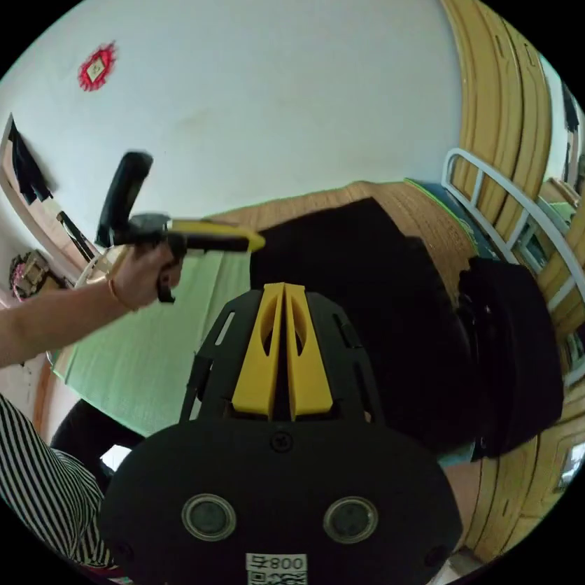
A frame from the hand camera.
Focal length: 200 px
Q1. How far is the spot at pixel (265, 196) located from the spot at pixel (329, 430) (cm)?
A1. 89.4

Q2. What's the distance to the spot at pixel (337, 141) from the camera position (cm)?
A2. 57.3

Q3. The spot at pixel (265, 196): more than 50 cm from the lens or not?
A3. yep

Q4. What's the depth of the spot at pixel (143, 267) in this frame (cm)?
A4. 19.6

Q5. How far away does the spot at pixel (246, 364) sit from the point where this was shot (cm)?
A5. 7.2

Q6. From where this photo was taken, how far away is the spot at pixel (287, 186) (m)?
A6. 0.756

